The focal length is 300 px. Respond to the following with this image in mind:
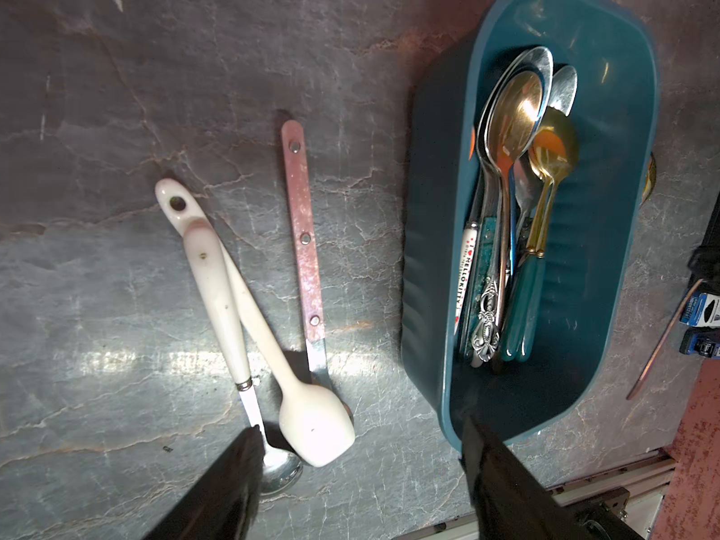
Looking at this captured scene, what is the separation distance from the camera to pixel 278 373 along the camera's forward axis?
17.2 cm

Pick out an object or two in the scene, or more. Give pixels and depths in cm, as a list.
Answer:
- box (423, 262): 17.6 cm
- white ceramic spoon (315, 420): 17.9 cm
- white-handled spoon (213, 262): 14.8 cm

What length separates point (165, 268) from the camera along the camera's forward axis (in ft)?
0.504

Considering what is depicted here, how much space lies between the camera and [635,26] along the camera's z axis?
165mm

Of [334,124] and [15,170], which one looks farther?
[334,124]

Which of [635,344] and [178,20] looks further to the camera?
[635,344]

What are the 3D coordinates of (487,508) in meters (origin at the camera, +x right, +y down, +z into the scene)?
(0.035, 0.060, 0.082)

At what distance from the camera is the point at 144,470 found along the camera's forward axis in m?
0.170

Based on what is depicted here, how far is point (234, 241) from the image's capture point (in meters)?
0.164

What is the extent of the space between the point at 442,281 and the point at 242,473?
11.5 centimetres

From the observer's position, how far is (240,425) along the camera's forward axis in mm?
188

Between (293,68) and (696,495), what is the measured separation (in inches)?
36.69

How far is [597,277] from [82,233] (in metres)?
0.320

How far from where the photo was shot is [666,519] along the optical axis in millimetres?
599

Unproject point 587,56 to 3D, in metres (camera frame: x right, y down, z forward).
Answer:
(0.146, -0.128, 0.191)

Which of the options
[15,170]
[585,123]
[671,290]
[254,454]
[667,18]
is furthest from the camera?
[671,290]

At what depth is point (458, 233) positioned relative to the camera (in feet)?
0.471

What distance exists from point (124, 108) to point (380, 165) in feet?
0.423
